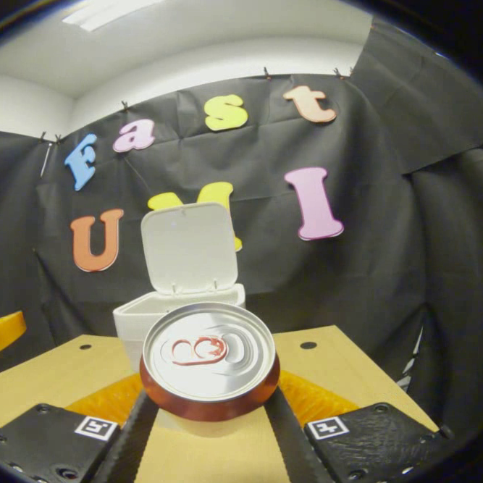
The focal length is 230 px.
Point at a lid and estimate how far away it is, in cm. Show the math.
Pixel: (187, 232)
Edge pixels: (145, 254), (234, 243)
Size in pixels = √((234 − 145)² + (254 − 243)²) = 90 px
True size ≈ 19.2 cm
Distance = focal length × true size ÷ size in pixels = 230 × 19.2 ÷ 90 = 49.1 cm
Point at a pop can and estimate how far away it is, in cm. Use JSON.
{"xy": [209, 360], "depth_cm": 9.5}
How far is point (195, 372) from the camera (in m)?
0.092
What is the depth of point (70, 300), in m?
0.976
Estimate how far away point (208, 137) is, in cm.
84.5
